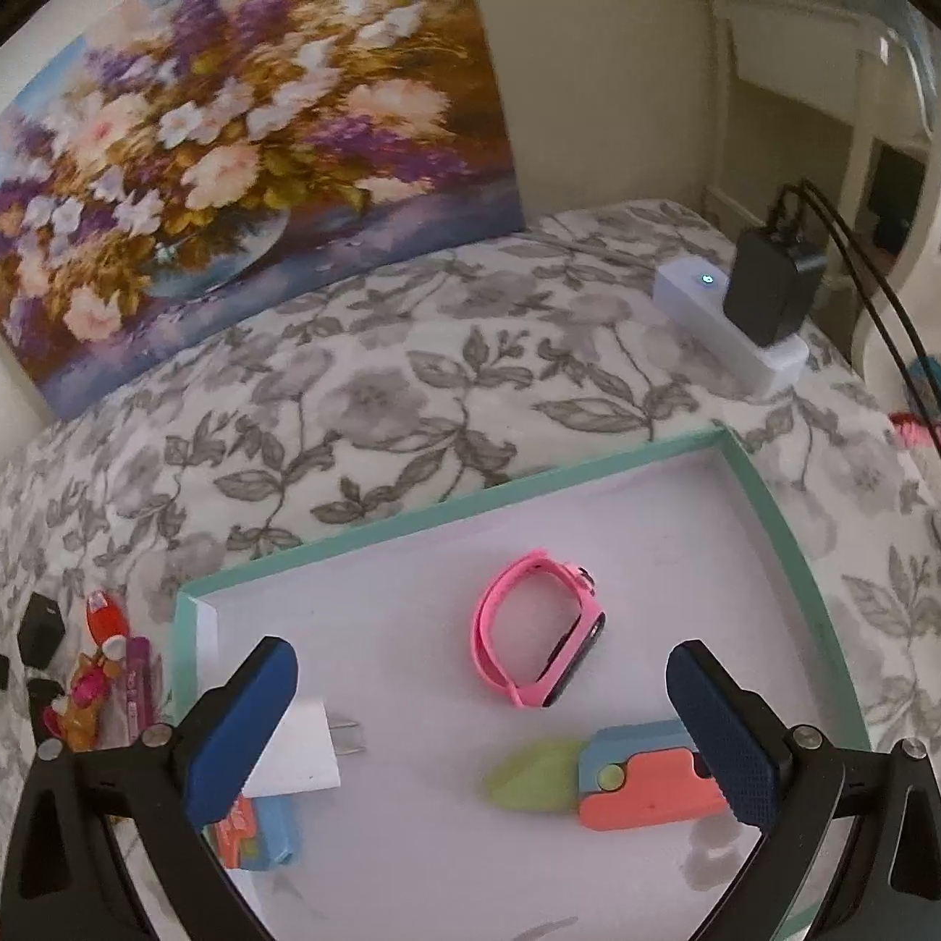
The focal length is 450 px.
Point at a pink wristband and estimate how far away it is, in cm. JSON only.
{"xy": [568, 655], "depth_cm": 16.1}
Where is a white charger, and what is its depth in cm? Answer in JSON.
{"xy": [688, 285], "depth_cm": 24.6}
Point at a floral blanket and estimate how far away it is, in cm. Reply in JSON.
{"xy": [391, 390], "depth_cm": 27.4}
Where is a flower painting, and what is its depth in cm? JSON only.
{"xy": [162, 243], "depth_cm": 27.7}
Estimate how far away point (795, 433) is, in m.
0.21
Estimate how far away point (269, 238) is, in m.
0.31
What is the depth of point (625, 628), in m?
0.18
